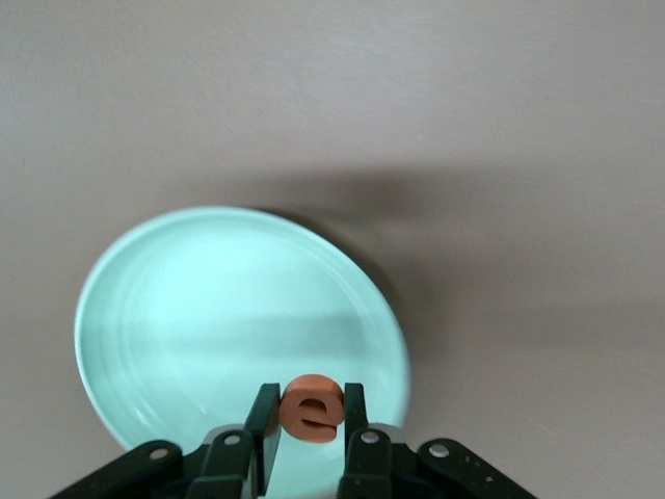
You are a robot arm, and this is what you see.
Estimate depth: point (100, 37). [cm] 21.1 cm
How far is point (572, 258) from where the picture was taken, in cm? 22.5 cm
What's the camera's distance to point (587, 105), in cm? 20.1 cm
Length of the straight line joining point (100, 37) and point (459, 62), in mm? 188 mm
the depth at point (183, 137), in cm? 22.3 cm
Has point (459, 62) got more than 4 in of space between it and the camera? yes
